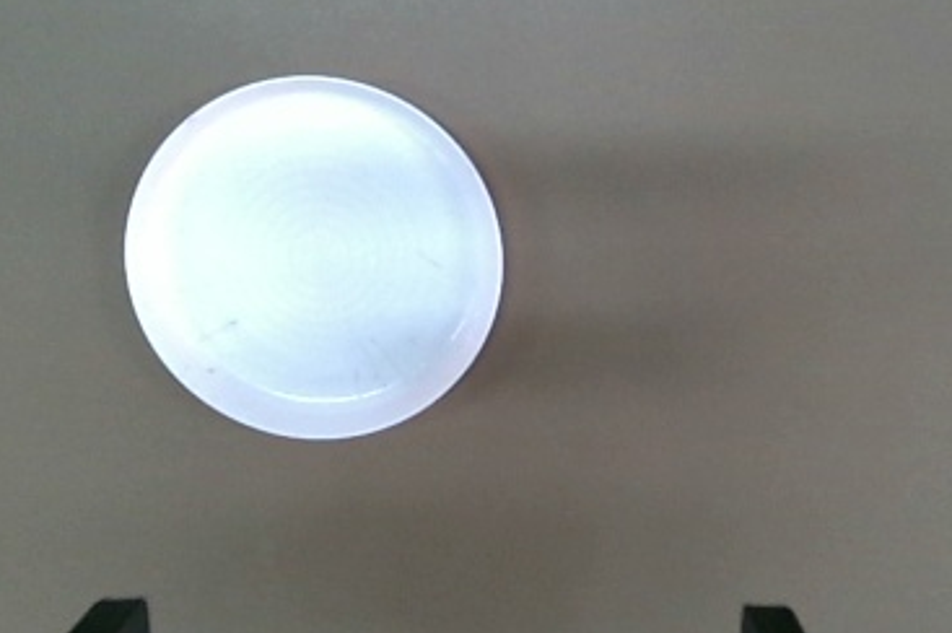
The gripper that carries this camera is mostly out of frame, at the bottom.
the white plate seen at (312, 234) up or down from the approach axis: up
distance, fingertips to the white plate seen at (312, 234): 36.5 cm
